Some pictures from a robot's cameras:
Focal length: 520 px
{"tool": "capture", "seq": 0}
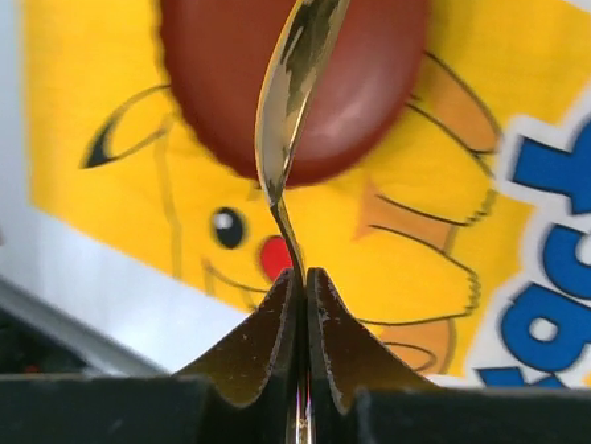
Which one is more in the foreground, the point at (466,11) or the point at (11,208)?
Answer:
Looking at the point at (466,11) and the point at (11,208), the camera sits closer to the point at (466,11).
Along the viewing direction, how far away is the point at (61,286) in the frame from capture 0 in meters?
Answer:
The estimated depth of the point at (61,286) in the frame from capture 0 from the camera is 0.484 m.
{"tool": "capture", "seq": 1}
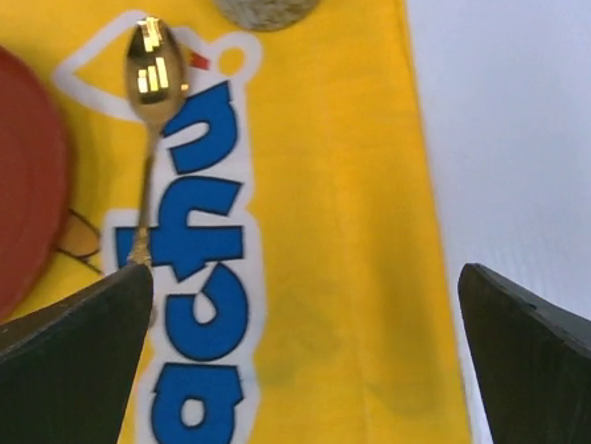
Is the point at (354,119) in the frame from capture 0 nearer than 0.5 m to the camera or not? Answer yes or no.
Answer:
yes
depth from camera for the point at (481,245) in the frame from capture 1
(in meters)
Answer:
The photo places the point at (481,245) in the frame from capture 1 at a depth of 0.237 m.
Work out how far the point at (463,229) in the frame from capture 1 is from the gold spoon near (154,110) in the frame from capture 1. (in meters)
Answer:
The point at (463,229) in the frame from capture 1 and the gold spoon near (154,110) in the frame from capture 1 sit about 0.167 m from each other.
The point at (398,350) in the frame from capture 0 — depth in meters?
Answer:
The distance from the camera to the point at (398,350) in the frame from capture 0 is 0.305 m.
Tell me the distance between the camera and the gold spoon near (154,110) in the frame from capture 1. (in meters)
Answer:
The range from the camera to the gold spoon near (154,110) in the frame from capture 1 is 0.270 m.
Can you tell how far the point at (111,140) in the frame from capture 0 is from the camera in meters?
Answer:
The range from the camera to the point at (111,140) in the frame from capture 0 is 0.391 m.
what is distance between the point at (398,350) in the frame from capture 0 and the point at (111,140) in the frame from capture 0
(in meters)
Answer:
Measured in 3D, the distance from the point at (398,350) in the frame from capture 0 to the point at (111,140) in the frame from capture 0 is 0.256 m.
